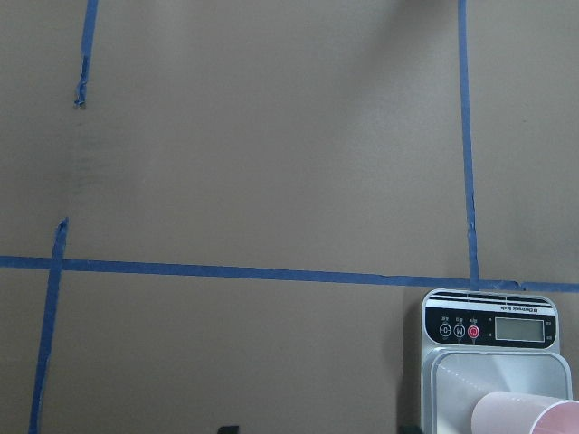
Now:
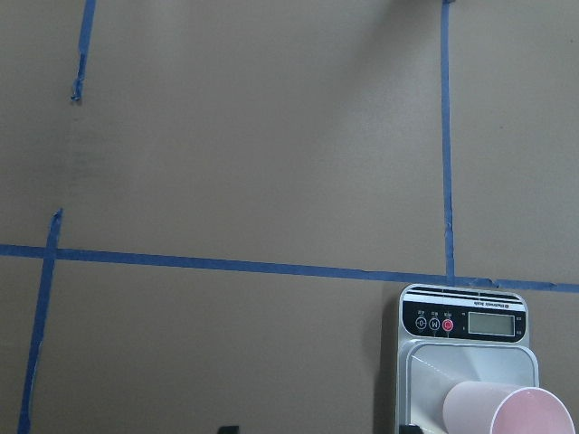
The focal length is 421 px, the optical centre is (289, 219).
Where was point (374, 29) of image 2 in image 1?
[388, 21]
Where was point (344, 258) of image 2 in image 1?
[362, 262]
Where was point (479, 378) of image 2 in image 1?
[508, 388]
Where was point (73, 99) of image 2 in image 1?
[77, 103]
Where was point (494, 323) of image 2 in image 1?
[522, 328]
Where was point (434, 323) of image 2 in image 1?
[459, 330]
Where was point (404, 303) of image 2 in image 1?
[427, 309]
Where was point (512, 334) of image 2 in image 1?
[542, 339]
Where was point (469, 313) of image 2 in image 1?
[496, 318]
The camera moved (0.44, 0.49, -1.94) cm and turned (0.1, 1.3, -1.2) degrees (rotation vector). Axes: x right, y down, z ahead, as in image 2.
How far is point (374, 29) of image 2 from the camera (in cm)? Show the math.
Same point in image 1: (388, 21)
Lens distortion: small
With the camera's turn undone = (388, 21) rotated by (-0.1, -1.3, 1.2) degrees = (382, 25)
Parallax in x = 382 − 374 = 8 px, too small to triangulate
Depth by eye ≈ 48.8 cm
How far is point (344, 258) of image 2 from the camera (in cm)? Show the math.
Same point in image 1: (362, 262)
Lens distortion: small
With the camera's turn undone = (362, 262) rotated by (-0.1, -1.3, 1.2) degrees = (351, 264)
Parallax in x = 351 − 344 = 7 px, too small to triangulate
Depth by eye ≈ 43.5 cm
